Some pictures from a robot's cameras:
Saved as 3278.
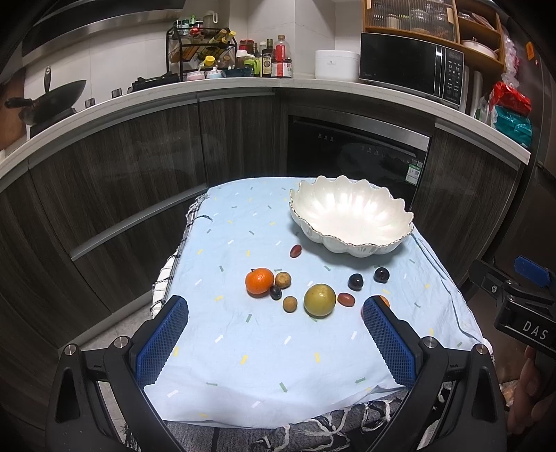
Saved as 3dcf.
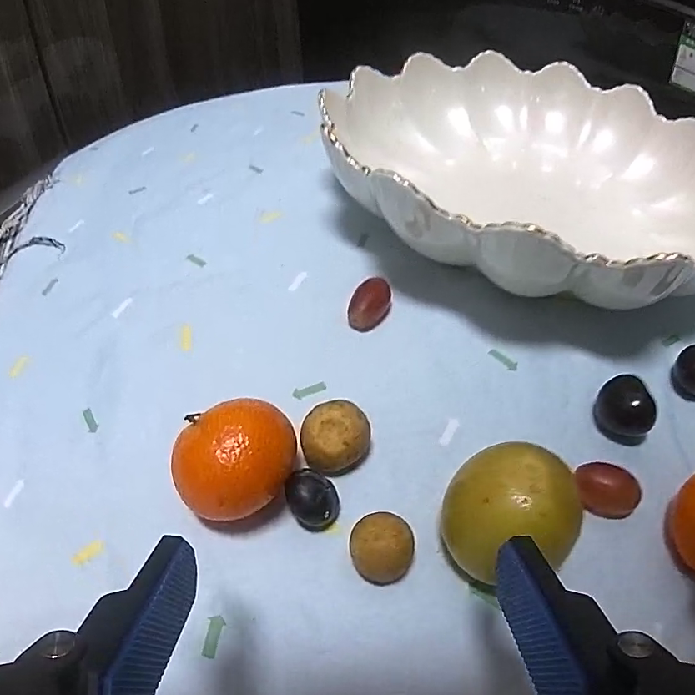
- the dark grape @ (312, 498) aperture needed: 0.018 m
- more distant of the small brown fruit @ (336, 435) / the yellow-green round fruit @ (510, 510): the small brown fruit
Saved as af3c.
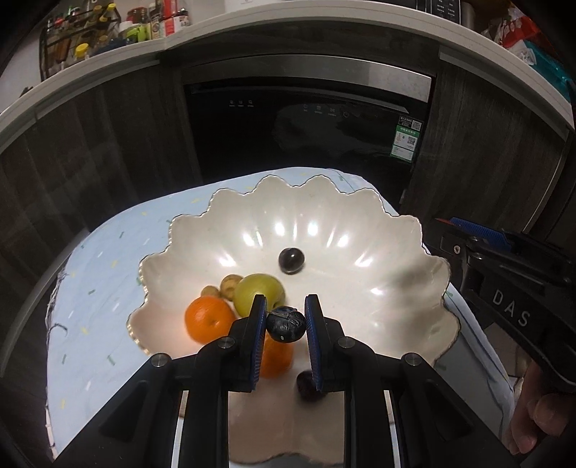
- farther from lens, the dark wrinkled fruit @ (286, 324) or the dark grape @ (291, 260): the dark grape
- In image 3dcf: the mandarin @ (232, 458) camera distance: 0.160 m
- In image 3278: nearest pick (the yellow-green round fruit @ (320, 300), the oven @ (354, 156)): the yellow-green round fruit
